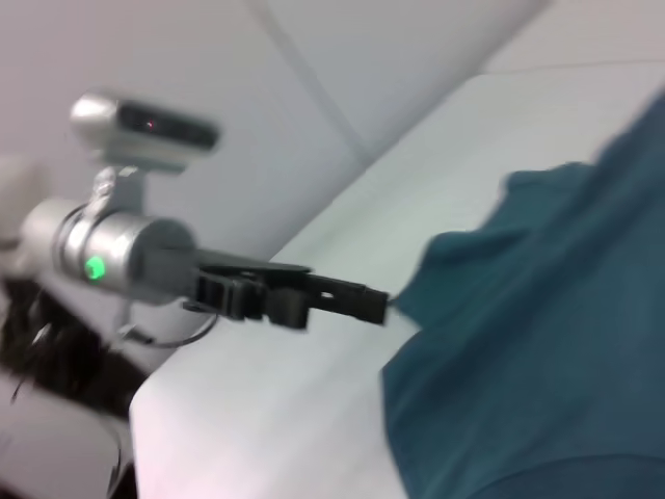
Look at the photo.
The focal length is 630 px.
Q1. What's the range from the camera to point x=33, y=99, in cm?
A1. 70.4 centimetres

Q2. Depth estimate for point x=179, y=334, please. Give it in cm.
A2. 83.9 centimetres

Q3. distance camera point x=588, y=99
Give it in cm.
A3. 58.6 centimetres

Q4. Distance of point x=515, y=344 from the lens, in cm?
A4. 39.5 centimetres

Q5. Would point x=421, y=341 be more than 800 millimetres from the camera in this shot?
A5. no

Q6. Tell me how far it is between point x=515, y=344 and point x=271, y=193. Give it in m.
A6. 0.487 metres

